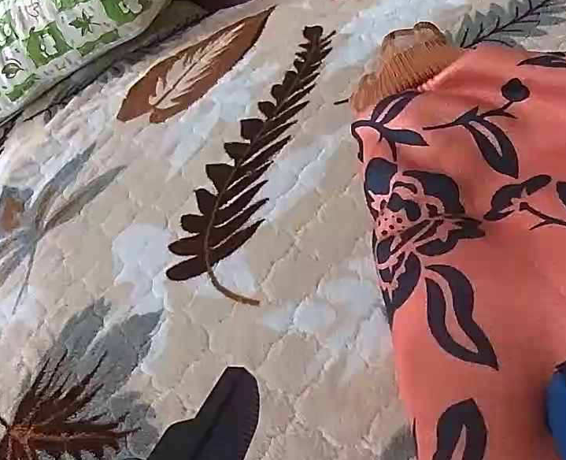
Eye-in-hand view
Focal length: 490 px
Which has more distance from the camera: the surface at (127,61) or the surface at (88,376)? surface at (127,61)
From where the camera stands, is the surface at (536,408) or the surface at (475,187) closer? surface at (536,408)
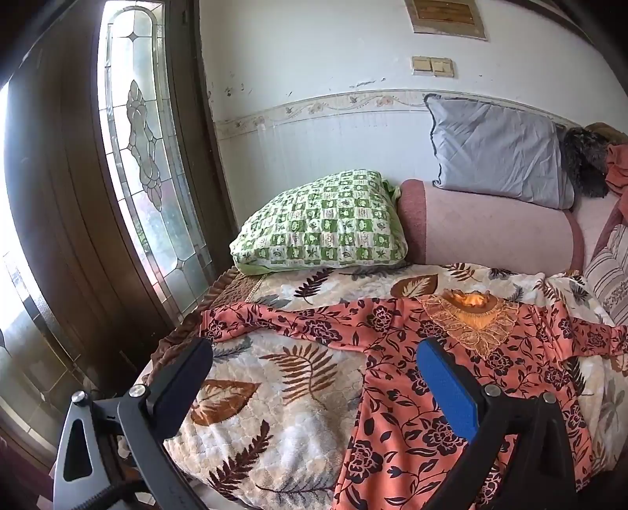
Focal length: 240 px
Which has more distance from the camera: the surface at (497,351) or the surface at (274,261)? surface at (274,261)
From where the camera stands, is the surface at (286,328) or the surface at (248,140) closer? surface at (286,328)
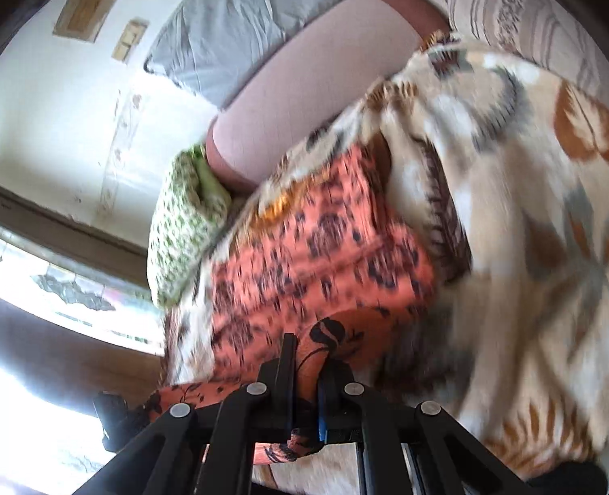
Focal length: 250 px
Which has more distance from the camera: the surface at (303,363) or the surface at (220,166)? surface at (220,166)
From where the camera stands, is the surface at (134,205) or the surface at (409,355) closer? surface at (409,355)
